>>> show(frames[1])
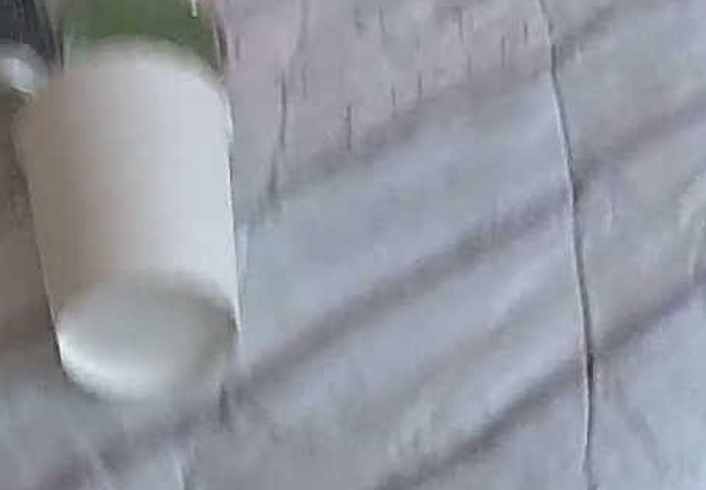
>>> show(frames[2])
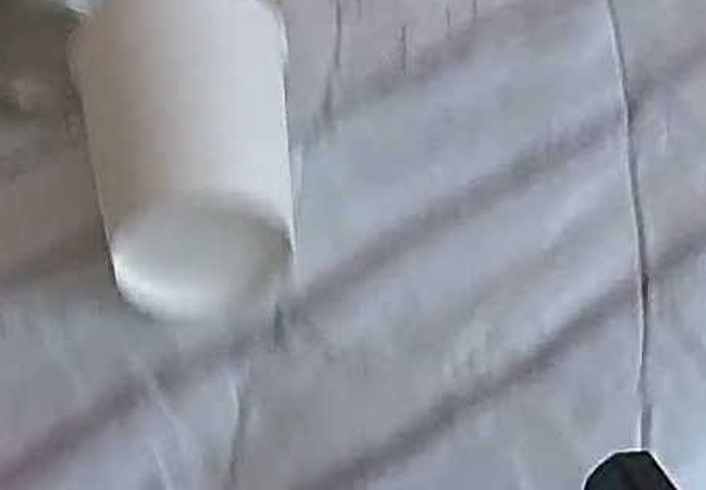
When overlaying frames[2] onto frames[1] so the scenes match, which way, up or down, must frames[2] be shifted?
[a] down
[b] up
[a]

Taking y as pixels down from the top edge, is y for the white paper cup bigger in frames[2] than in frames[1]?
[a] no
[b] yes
[a]

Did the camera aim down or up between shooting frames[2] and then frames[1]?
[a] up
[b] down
[a]

